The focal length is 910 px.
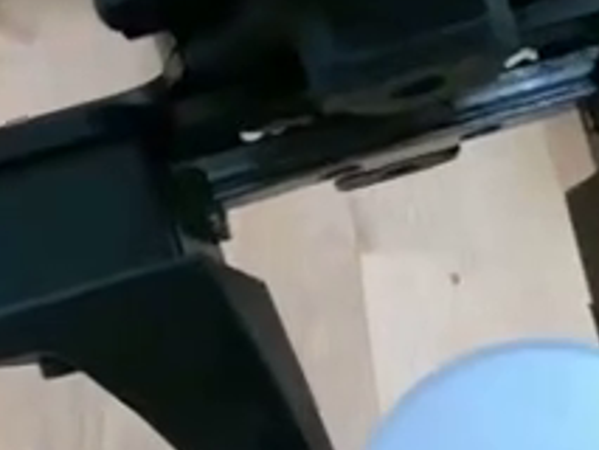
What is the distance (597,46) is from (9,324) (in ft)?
0.259

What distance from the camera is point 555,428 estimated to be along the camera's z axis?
0.097 metres

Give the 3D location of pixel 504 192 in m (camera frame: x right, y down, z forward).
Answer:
(0.091, -0.014, 0.395)

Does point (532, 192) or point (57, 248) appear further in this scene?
point (532, 192)

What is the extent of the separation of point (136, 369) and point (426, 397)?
1.32 inches

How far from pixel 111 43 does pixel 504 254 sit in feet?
0.726

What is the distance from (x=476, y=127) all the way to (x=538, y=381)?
1.57 inches

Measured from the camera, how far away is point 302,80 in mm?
114

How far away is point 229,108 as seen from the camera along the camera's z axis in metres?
0.115

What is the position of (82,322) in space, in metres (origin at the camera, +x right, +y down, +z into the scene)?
(-0.023, 0.011, 0.103)

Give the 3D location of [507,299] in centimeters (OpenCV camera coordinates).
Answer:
(8.3, 2.9, 35.2)

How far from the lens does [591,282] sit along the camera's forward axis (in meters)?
0.145

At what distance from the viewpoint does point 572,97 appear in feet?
0.400

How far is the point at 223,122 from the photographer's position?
0.384 ft

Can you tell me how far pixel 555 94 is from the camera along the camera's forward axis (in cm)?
12.1

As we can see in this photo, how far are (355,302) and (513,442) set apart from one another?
0.253 metres

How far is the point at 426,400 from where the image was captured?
102 millimetres

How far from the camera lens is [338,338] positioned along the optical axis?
33.7 centimetres

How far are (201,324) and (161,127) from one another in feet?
0.081
